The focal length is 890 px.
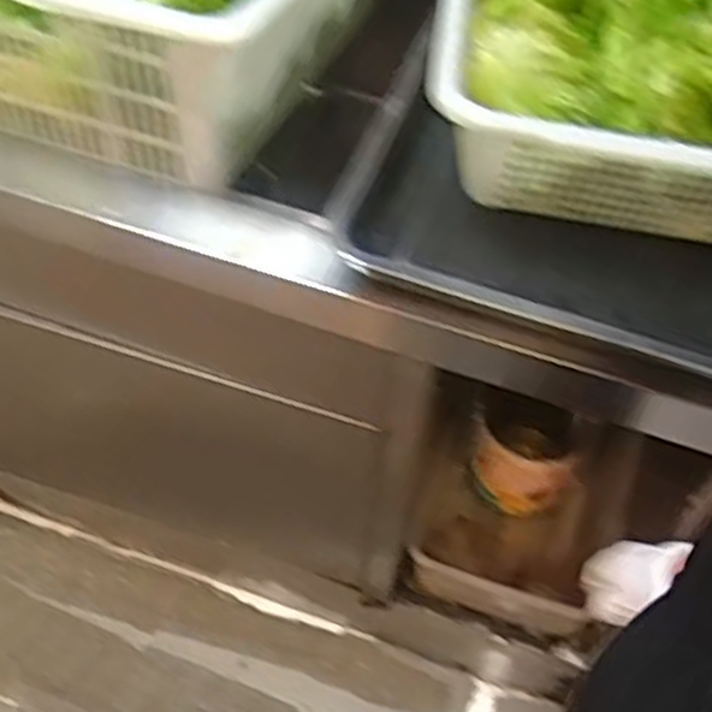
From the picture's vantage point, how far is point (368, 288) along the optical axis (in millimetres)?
692

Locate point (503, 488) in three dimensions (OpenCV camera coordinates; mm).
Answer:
(207, 186, 1243)

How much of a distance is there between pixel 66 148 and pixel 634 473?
85.9 centimetres

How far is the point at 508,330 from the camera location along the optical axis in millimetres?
683

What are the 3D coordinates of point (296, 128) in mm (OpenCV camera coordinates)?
(-82, -316, 1244)

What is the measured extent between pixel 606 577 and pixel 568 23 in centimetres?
43.8

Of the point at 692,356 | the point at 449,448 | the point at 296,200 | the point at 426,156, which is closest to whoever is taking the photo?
the point at 692,356

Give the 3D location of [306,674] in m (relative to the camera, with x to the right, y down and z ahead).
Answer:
(-0.075, 0.480, 1.340)

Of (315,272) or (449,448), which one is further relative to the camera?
(449,448)

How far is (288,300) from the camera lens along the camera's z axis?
0.718 meters

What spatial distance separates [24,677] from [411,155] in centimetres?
100.9

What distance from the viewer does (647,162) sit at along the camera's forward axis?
63.8cm

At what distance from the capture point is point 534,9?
699mm

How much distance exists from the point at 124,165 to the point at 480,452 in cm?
64.8

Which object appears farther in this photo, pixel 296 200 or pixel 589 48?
pixel 296 200

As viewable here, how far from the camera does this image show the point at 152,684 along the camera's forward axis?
4.333 ft

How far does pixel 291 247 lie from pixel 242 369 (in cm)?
18.0

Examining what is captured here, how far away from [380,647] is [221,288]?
81.7 centimetres

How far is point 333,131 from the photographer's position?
1.245 meters

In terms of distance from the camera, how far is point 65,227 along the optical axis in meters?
0.748

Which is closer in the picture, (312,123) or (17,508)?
(312,123)

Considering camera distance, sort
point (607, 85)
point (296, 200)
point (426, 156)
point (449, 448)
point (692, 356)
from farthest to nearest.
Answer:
point (449, 448)
point (296, 200)
point (426, 156)
point (607, 85)
point (692, 356)

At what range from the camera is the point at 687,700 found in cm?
25.5
